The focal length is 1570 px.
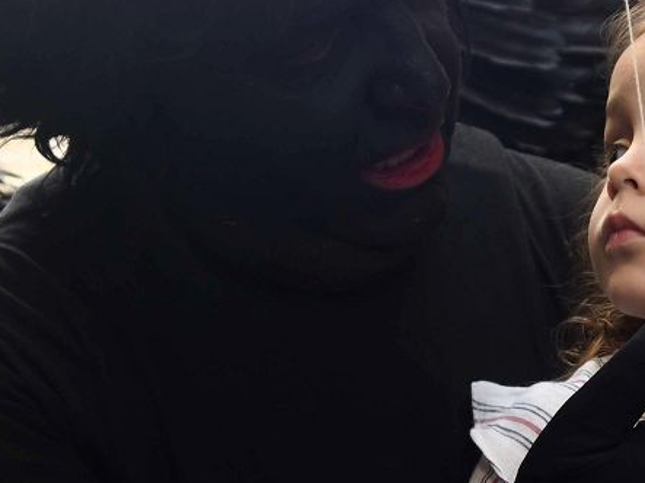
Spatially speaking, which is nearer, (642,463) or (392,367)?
(642,463)

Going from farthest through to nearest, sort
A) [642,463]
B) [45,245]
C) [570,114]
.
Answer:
[570,114], [45,245], [642,463]

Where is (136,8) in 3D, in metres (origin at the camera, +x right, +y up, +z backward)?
(-0.12, 0.15, -1.04)

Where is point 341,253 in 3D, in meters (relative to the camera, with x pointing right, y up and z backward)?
(0.01, -0.01, -1.11)

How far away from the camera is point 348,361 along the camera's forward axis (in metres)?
1.17

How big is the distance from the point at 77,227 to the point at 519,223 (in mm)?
397

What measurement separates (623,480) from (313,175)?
0.95ft

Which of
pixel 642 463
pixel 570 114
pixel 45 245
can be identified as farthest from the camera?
pixel 570 114

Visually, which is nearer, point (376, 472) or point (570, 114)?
point (376, 472)

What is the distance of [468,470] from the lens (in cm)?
118

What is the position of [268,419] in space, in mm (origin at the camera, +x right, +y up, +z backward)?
(-39, -130, -1143)

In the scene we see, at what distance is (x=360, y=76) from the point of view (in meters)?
1.04

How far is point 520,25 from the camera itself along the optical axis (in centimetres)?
175

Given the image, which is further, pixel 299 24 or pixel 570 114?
pixel 570 114

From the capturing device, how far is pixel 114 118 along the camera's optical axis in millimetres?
1101

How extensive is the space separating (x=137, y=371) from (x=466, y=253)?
30cm

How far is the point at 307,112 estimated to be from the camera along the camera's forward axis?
1048mm

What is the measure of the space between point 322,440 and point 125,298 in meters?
0.18

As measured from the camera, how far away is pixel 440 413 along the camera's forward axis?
1188 mm

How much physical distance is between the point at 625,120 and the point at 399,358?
0.26 meters

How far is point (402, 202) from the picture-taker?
1088mm

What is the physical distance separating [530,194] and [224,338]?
1.30ft

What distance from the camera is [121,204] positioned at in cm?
119
